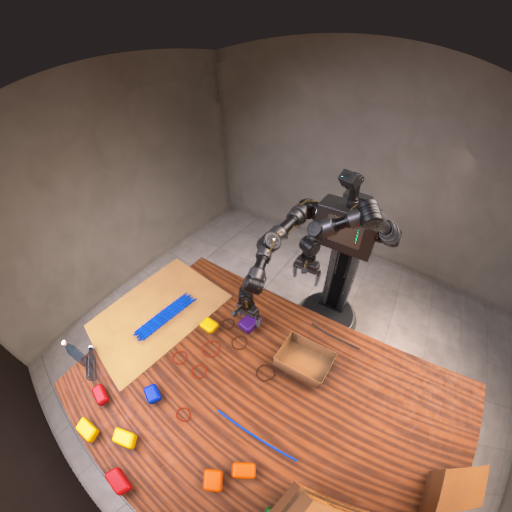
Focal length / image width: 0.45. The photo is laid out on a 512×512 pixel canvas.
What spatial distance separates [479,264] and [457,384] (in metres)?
1.922

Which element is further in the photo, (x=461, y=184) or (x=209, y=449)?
(x=461, y=184)

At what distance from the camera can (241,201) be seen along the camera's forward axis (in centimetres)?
367.8

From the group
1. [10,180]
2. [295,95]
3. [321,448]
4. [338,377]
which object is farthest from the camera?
[295,95]

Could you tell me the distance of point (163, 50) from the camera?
1.736 m

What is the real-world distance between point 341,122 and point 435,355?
8.417 ft

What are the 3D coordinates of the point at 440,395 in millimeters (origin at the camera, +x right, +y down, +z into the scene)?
(971, 734, 781)

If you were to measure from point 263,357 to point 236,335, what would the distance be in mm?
201

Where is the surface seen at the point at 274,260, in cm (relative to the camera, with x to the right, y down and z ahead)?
(22.5, 5.5, 280.3)

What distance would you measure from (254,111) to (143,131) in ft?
4.618

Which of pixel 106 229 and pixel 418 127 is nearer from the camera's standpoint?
pixel 418 127

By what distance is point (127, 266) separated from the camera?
257.4 cm

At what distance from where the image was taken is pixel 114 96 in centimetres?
162.5

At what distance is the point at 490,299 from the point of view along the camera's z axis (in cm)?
184.5

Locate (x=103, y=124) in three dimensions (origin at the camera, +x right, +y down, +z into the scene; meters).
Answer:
(-1.514, -1.305, 1.683)

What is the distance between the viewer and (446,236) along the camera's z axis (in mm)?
1984

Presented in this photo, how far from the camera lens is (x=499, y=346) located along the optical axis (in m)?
1.428

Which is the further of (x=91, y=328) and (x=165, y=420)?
(x=91, y=328)

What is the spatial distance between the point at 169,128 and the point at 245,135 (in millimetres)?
1052

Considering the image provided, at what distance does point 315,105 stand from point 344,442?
285.4cm

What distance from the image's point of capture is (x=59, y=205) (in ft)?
5.327

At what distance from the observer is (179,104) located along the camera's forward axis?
7.520ft

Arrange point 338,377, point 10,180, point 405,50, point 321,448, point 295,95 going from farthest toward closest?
point 295,95 > point 405,50 > point 10,180 > point 338,377 > point 321,448
